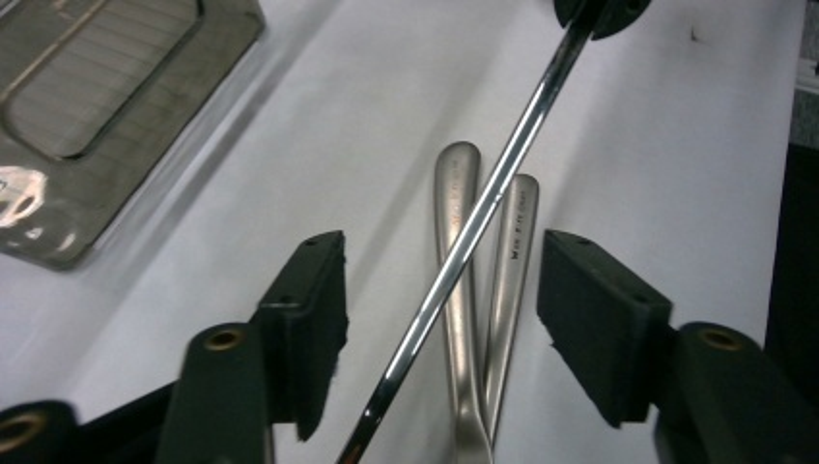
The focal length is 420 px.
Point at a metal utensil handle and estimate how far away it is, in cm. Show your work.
Position in the image: (518, 215)
Endpoints: (488, 431), (524, 175)
Size in pixels = √((524 - 488)² + (431 - 175)²) = 259 px
Physical size ≈ 9.6 cm
Distance = focal length × physical size / size in pixels = 420 × 9.6 / 259 = 15.6 cm
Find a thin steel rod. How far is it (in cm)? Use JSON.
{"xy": [578, 33], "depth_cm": 10.7}
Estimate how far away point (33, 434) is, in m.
0.052
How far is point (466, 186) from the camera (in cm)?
16.8
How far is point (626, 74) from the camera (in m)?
0.191
